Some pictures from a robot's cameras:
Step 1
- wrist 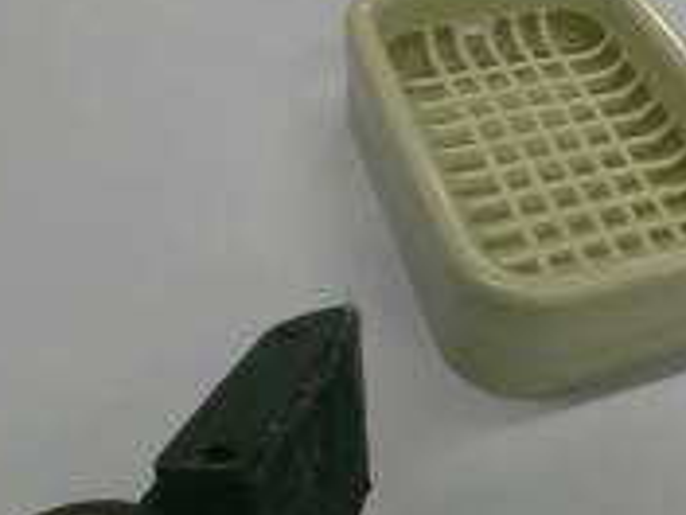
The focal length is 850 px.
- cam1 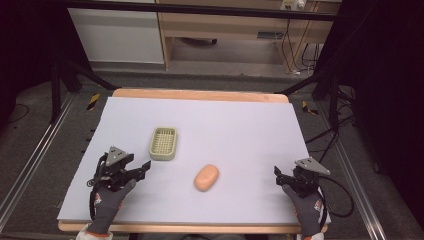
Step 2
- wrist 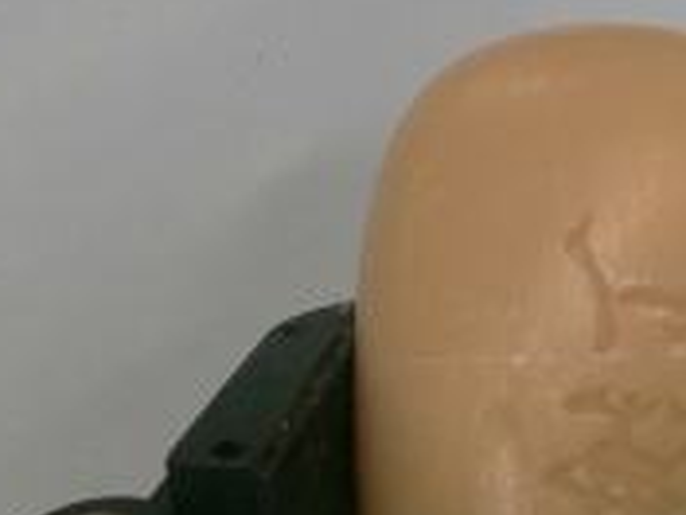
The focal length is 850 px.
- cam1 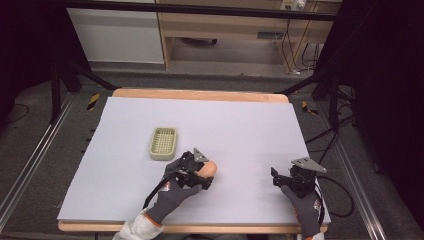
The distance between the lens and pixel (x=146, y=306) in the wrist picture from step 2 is 15 cm.
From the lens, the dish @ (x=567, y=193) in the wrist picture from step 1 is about 21 cm away.
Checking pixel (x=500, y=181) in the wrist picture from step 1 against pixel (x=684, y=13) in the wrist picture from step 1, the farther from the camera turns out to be pixel (x=684, y=13) in the wrist picture from step 1.
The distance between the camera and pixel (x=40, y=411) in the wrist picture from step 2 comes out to 15 cm.
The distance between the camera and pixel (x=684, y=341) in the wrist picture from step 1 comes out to 18 cm.
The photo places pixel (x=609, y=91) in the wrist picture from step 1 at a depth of 23 cm.
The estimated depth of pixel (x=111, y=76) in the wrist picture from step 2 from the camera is 18 cm.
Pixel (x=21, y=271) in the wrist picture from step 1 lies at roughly 22 cm from the camera.
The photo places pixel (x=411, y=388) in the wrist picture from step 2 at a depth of 8 cm.
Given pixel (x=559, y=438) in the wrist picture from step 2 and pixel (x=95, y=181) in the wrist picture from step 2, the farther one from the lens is pixel (x=95, y=181) in the wrist picture from step 2.
